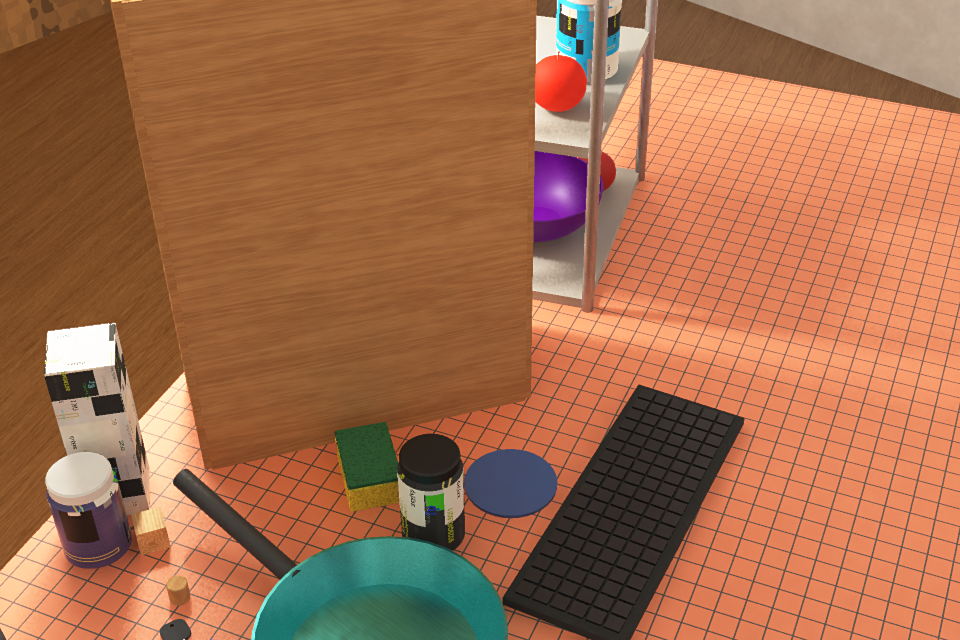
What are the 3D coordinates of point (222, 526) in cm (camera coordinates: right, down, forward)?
(-26.0, 20.8, 133.2)

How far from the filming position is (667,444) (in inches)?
57.92

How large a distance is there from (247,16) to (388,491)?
524 millimetres

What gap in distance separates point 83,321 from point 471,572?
200.7 cm

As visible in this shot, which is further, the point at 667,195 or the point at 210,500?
the point at 667,195

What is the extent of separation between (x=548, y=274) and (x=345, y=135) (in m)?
0.520

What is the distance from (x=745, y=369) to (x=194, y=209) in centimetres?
69.7

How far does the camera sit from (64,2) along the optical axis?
4.223 m

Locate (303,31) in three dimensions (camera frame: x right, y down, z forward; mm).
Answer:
(-159, -260, 1189)

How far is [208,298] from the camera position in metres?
1.331

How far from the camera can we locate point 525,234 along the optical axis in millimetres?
1405

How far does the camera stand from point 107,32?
4.242 meters

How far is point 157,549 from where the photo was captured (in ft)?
4.511

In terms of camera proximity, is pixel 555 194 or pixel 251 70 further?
pixel 555 194

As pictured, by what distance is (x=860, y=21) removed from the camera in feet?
12.954

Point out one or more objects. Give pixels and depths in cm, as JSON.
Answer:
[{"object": "jar", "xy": [432, 490], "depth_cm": 130.0}, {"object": "keyboard", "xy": [625, 517], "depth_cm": 138.2}]

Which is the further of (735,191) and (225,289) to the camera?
(735,191)

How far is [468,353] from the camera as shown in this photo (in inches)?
58.32
